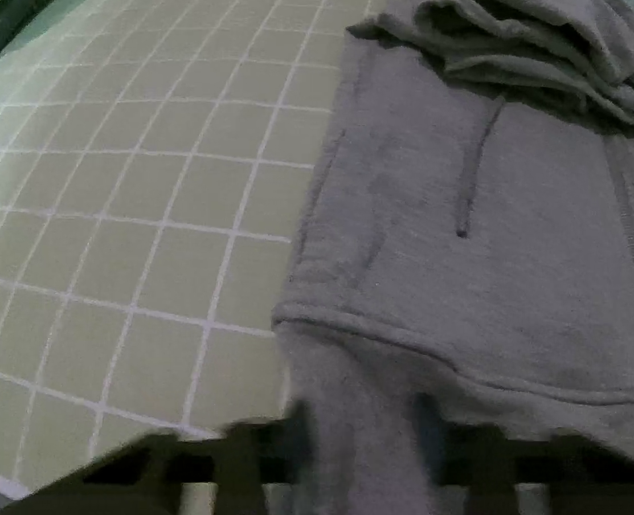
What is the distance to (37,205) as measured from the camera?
20.2cm

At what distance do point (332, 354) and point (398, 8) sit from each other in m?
0.256

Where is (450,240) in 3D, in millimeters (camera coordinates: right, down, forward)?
(61, -8, 191)

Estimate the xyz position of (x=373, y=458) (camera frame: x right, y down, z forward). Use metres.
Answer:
(0.019, 0.069, 0.136)

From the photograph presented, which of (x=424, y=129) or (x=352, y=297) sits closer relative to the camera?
(x=352, y=297)

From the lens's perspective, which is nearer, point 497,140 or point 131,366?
point 131,366

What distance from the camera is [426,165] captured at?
0.214 metres

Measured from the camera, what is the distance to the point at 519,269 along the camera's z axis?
18.4 cm

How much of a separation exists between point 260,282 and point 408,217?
0.240 feet

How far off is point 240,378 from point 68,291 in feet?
0.311

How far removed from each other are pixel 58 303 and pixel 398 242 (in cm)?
16.0

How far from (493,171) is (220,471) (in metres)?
0.200

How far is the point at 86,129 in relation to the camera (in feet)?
0.749

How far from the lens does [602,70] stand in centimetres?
22.3

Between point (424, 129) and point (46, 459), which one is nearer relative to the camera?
point (46, 459)

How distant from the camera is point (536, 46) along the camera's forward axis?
0.765 feet

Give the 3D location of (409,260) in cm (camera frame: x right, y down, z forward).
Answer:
(4.0, 0.1, 18.4)

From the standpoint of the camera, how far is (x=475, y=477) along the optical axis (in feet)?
0.227

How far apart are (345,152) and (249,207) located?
56 mm

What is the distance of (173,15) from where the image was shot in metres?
0.295

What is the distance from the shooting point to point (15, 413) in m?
0.150
